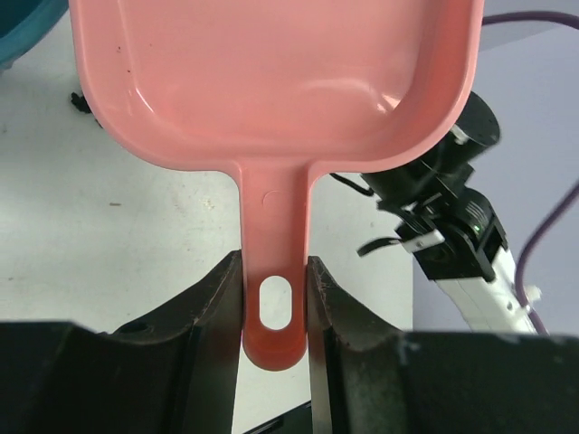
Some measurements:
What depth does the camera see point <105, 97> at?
About 0.123 metres
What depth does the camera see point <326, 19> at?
About 0.131 metres
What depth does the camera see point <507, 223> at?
About 0.778 metres
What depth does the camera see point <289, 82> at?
About 0.138 metres
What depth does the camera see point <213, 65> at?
About 0.134 metres
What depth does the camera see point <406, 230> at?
About 0.329 metres
